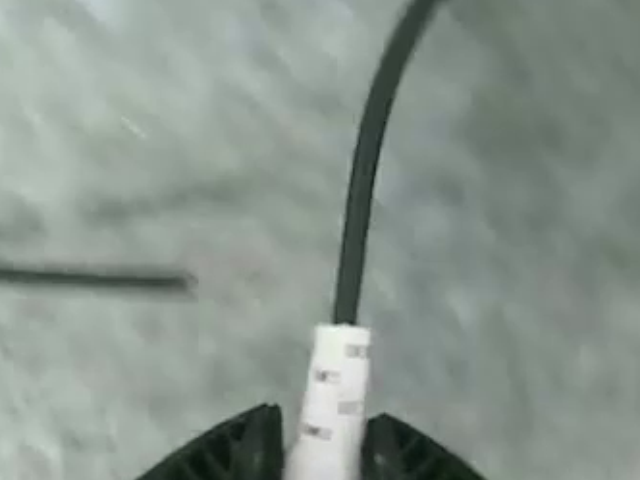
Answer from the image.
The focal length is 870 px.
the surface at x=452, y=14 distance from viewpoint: 0.139m
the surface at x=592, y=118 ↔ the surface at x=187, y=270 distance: 0.080m
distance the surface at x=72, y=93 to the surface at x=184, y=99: 0.020m
